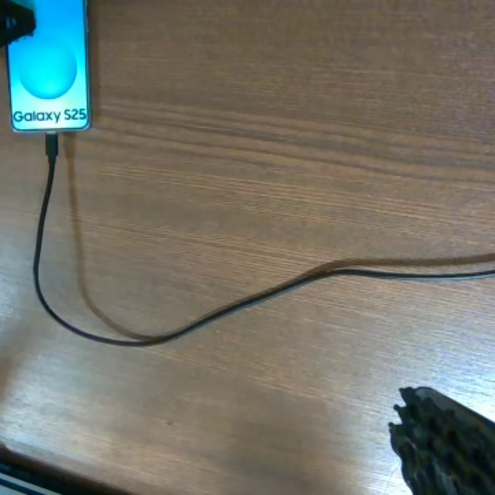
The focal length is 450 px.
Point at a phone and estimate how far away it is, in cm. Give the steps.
Position in the image: (47, 55)
Opposite edges: (8, 66), (88, 64)
Apparent size = √((88 - 8)² + (66 - 64)²) = 80 px
Actual size ≈ 7.0 cm
Depth = focal length · actual size / apparent size = 450 · 7.0 / 80 = 39.4 cm
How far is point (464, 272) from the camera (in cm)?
30.7
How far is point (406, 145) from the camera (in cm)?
31.0
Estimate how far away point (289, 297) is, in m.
0.346
